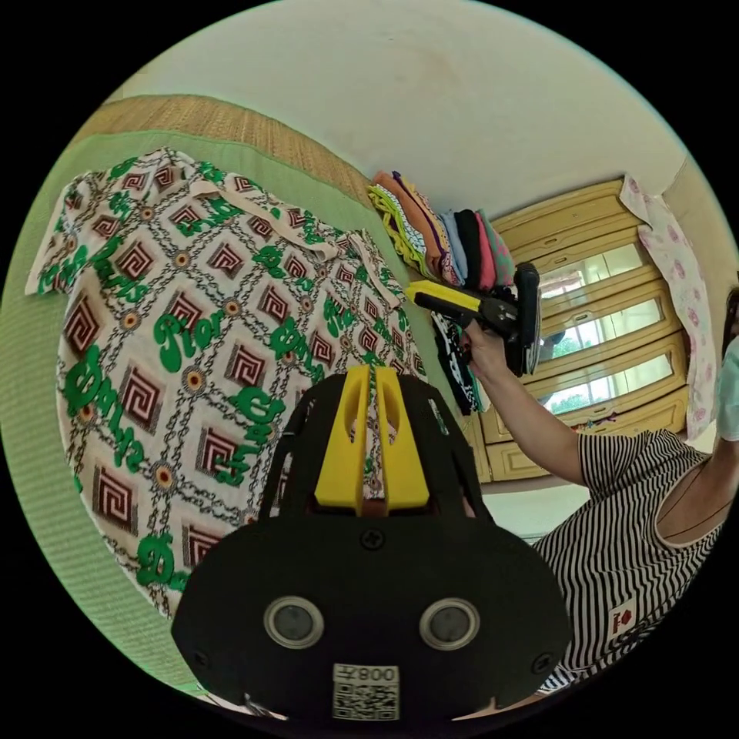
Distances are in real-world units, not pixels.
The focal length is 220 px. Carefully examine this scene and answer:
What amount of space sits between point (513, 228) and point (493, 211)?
184 millimetres

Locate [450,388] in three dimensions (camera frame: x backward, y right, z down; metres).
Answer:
(-0.668, 0.251, 0.033)

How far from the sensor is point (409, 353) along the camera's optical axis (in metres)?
0.49

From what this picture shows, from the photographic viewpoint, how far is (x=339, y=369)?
1.033 ft

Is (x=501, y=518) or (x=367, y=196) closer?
(x=367, y=196)

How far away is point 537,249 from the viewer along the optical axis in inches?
40.66

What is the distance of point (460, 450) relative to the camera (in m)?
0.08

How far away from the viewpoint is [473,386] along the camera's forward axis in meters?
0.67

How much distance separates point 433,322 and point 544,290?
3.526ft

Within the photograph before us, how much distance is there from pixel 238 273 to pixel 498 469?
1.92 meters

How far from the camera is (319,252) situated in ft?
1.15

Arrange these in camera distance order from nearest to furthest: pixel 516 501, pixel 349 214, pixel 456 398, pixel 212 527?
pixel 212 527 < pixel 349 214 < pixel 456 398 < pixel 516 501

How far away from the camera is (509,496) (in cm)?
141.6

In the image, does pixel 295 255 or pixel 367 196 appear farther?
pixel 367 196

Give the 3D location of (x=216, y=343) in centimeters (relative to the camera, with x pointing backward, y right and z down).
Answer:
(-18.9, -16.1, -3.5)

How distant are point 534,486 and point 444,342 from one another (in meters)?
1.54

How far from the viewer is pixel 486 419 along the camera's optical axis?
1511mm

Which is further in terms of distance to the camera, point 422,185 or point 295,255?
point 422,185

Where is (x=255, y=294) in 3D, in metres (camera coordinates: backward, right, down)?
(-0.234, -0.143, -0.103)

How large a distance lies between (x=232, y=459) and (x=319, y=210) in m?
0.49

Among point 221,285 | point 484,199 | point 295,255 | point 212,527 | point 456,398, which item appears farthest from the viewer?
point 484,199

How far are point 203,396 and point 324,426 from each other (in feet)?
0.54

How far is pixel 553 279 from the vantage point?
103.2 centimetres
